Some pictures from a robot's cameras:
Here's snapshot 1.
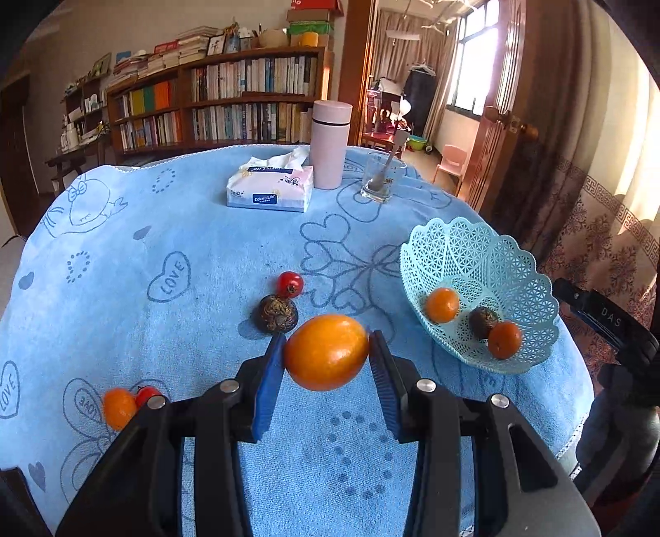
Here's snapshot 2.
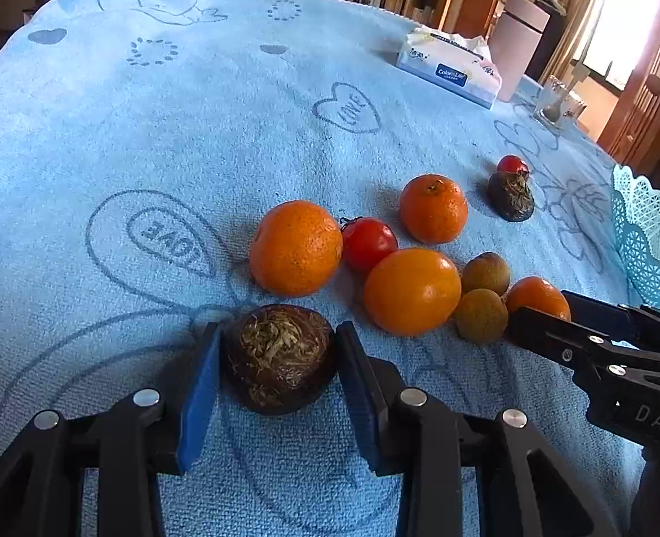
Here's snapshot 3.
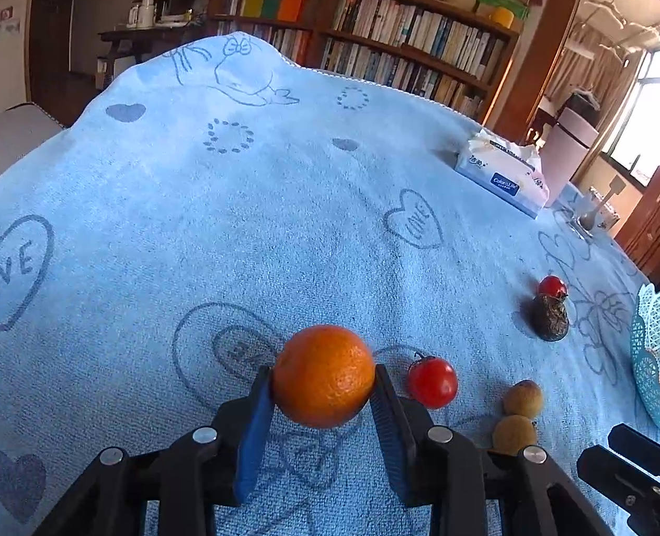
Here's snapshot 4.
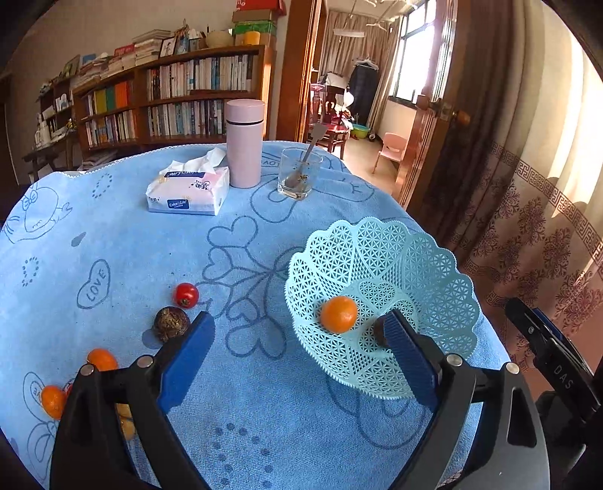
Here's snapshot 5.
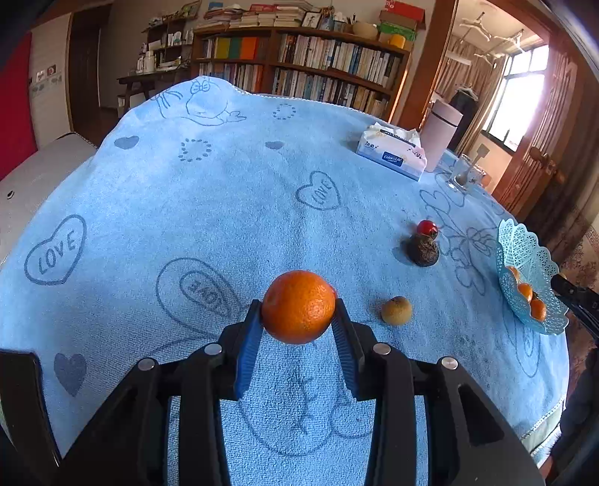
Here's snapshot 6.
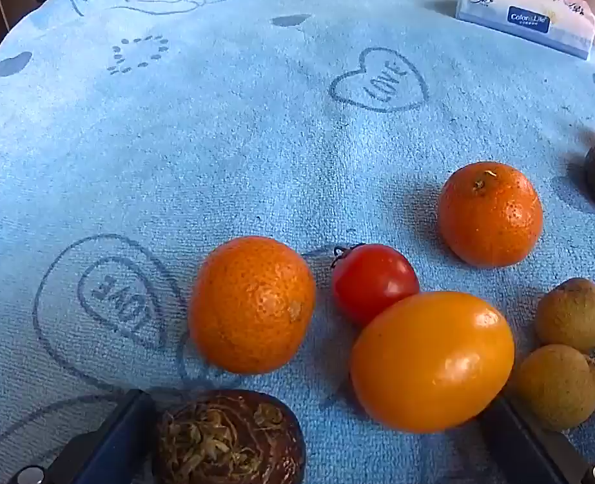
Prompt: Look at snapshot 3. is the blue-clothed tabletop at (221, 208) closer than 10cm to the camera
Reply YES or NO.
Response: NO.

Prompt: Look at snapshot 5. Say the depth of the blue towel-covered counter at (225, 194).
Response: 24.4cm.

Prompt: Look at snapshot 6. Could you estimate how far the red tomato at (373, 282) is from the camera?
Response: 11.0cm.

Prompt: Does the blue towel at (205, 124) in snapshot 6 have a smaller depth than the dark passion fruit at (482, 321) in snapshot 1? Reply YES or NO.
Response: YES.

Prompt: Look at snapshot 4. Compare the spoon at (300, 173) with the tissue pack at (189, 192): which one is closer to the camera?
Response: The tissue pack.

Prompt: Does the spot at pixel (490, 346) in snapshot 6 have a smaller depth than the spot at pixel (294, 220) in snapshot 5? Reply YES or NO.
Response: YES.

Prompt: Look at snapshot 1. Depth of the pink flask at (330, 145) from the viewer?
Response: 38.8cm.

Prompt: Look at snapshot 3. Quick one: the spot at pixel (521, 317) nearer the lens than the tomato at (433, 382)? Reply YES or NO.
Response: NO.

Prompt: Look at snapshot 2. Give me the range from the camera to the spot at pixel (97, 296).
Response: 11.4cm.

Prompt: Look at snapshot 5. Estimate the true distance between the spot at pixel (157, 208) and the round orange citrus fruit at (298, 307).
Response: 19.3cm.

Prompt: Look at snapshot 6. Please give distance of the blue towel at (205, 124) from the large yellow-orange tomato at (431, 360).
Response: 16.8cm.

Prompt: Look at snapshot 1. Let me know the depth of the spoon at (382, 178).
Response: 40.7cm.

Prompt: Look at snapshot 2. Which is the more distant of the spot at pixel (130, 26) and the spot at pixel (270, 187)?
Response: The spot at pixel (130, 26).

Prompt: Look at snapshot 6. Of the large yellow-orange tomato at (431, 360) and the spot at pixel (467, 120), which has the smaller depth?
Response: The large yellow-orange tomato at (431, 360).

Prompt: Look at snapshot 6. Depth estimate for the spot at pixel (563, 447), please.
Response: 6.5cm.

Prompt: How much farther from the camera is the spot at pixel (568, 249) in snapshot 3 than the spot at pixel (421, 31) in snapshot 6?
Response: 7.1cm.

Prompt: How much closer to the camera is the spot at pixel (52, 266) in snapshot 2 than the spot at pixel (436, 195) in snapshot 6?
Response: 4.6cm.

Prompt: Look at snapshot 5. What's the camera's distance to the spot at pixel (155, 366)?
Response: 6.2cm.

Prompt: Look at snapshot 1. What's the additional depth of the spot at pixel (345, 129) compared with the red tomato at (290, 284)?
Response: 11.9cm.

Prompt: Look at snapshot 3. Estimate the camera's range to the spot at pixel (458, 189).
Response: 33.7cm.

